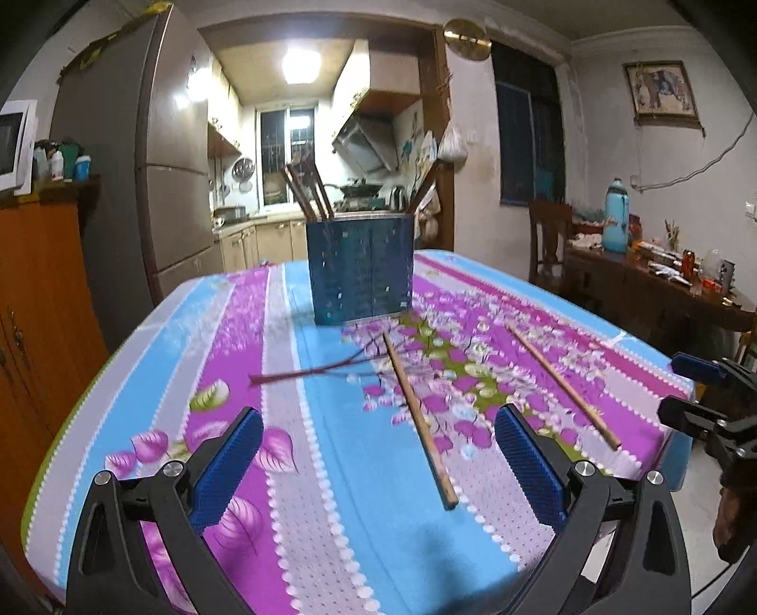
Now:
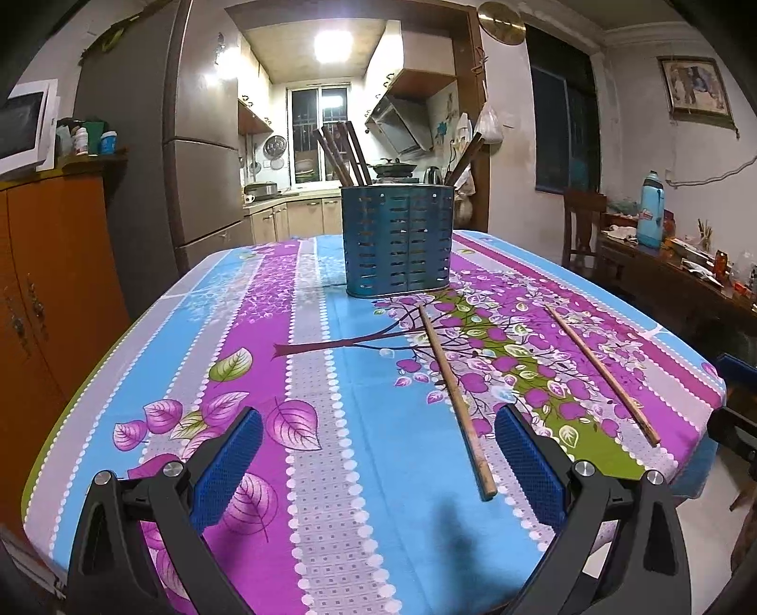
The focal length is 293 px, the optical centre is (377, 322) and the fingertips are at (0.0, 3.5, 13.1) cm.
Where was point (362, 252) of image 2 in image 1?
[328, 283]
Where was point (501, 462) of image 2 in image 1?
[463, 474]
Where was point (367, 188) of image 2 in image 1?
[330, 222]
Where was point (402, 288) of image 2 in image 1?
[367, 314]
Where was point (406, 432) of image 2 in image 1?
[375, 452]
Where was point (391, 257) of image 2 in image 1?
[355, 286]
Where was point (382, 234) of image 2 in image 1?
[345, 264]
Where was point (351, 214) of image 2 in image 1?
[315, 246]
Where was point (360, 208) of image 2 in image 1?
[324, 241]
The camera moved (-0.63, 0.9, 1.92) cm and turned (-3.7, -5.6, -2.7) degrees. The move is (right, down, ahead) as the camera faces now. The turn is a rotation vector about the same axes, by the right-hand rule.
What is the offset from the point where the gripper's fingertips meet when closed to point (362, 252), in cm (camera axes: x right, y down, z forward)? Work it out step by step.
In image 1: (328, 283)
Lens distortion: too large to triangulate
Estimated depth: about 34.5 cm
Right of the camera: about -1.8 cm
Down from the camera: about -8.4 cm
Offset = (right, down, depth) - fingertips = (-1.8, -8.4, 34.5) - (0.0, 3.5, 13.1) = (-1.8, -11.9, 21.4) cm
Between the fingers? no
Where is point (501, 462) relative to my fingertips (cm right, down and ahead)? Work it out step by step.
In image 1: (463, 474)
Lens distortion: too large to triangulate
Estimated depth: about 15.0 cm
Right of the camera: about 7.5 cm
Down from the camera: about 8.4 cm
Offset = (right, down, depth) - fingertips = (7.5, 8.4, 15.0) - (0.0, 3.5, 13.1) = (7.5, 4.9, 1.9) cm
Between the fingers? no
